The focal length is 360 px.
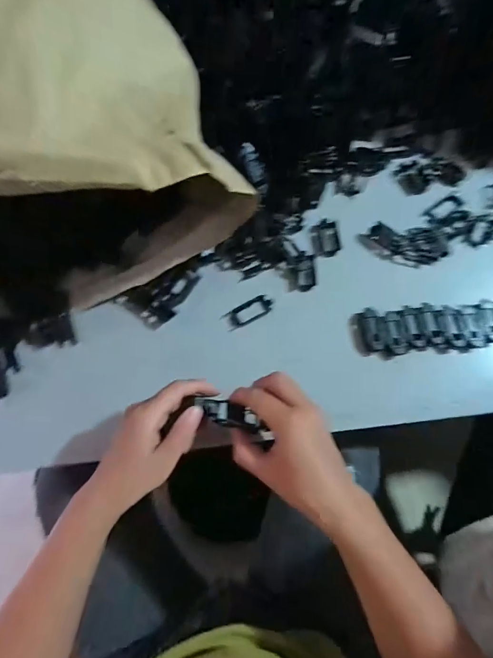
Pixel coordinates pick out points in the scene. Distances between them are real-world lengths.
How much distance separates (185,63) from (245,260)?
0.20 metres

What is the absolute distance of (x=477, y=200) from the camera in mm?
460

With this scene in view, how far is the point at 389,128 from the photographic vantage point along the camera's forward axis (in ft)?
1.61

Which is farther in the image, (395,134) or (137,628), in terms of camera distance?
(395,134)

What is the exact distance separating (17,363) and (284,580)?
41.8 centimetres

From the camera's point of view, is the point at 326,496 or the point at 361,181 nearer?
the point at 326,496

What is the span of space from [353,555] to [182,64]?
45.9 centimetres

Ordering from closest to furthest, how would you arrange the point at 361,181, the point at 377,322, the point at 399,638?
the point at 399,638 < the point at 377,322 < the point at 361,181

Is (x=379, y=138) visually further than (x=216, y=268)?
Yes

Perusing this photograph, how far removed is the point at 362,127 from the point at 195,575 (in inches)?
24.48

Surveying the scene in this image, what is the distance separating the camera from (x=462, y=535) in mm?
445

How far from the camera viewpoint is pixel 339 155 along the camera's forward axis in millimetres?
480

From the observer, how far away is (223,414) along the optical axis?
0.33m

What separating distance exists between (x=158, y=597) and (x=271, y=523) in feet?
0.54

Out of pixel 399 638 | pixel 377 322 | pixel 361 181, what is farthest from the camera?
pixel 361 181

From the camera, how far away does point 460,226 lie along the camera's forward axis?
1.487 feet

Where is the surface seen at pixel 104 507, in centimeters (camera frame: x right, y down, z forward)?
(-12.1, 15.2, 30.9)

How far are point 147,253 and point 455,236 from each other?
37.4 centimetres

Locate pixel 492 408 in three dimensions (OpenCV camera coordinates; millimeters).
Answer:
(269, 87, 398)

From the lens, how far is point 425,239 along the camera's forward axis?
43.9 centimetres

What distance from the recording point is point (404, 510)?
845mm

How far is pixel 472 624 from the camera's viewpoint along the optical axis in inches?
16.33

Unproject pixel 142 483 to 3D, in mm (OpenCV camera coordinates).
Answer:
(-87, 130, 305)
